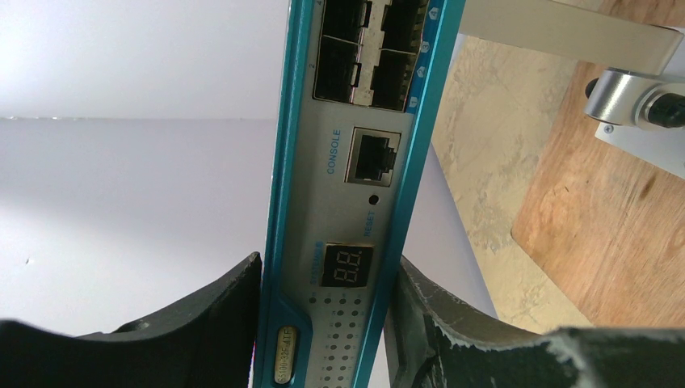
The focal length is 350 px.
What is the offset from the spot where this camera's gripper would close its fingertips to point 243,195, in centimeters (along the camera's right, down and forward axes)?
(-17.7, -2.7, 46.7)

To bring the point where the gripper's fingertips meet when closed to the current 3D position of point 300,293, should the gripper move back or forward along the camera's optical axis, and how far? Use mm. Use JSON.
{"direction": "back", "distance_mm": 38}

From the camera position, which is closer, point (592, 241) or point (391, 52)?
point (391, 52)

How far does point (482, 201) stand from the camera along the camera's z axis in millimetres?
557

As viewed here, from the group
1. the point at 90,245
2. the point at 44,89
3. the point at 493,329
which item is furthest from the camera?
the point at 44,89

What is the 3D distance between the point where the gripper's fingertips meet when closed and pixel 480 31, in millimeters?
163

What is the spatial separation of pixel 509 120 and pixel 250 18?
1.391 feet

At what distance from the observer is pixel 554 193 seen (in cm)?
39.8

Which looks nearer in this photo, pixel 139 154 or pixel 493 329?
pixel 493 329

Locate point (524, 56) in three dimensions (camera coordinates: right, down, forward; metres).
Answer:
(0.229, -0.182, 0.445)

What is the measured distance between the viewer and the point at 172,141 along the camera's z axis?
662 mm

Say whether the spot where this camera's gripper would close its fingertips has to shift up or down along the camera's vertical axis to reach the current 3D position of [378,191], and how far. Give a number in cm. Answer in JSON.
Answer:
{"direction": "up", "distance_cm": 2.6}

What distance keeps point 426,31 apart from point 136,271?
1.873ft

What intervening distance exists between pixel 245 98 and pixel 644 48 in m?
0.600

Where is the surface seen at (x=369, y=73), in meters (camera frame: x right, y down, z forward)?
(0.005, -0.031, 0.087)

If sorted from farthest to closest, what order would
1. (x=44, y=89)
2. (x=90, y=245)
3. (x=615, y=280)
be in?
(x=44, y=89), (x=90, y=245), (x=615, y=280)

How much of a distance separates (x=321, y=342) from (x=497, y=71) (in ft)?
1.641

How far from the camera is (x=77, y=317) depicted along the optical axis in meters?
0.477

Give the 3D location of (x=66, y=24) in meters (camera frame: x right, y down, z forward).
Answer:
(-0.432, -0.264, 0.527)

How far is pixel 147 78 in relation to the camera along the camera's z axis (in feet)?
2.008

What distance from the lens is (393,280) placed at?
11.4 centimetres

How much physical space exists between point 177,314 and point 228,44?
59.6 centimetres

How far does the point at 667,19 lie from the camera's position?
27.4cm

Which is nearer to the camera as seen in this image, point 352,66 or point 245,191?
point 352,66

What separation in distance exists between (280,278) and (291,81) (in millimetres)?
58

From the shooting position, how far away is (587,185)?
1.155ft

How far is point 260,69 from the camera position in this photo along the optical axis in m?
0.622
